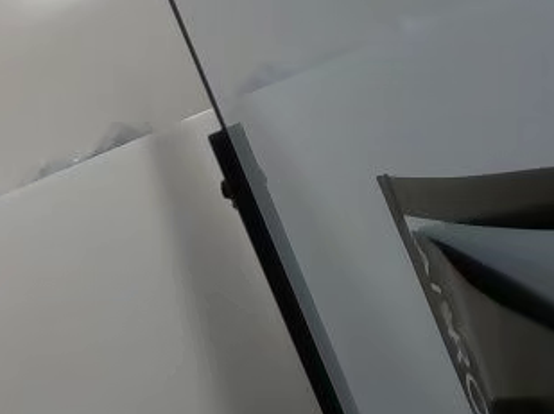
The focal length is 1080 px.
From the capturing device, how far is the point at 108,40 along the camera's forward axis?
115.5 centimetres

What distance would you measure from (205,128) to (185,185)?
0.061 meters

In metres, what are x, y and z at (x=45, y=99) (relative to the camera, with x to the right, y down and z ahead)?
(-0.243, -0.113, 1.146)

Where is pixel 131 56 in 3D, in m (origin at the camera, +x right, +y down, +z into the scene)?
(-0.153, -0.159, 1.153)

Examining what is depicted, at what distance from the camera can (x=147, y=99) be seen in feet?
3.764

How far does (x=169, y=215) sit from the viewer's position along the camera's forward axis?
3.512 ft

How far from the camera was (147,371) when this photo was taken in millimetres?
1063

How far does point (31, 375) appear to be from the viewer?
1.060 meters

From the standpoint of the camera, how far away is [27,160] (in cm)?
113.5

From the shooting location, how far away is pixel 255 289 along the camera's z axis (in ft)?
3.507

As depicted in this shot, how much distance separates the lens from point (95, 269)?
1.066m

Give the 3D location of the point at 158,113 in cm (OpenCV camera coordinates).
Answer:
(-12.4, -9.8, 114.4)

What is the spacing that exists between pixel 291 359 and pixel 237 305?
0.075m

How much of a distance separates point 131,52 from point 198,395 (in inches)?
14.49

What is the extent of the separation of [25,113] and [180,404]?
13.64 inches

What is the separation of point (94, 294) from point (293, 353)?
0.673 feet

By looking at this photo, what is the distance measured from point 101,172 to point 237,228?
5.71 inches

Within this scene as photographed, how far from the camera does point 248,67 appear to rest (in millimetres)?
703
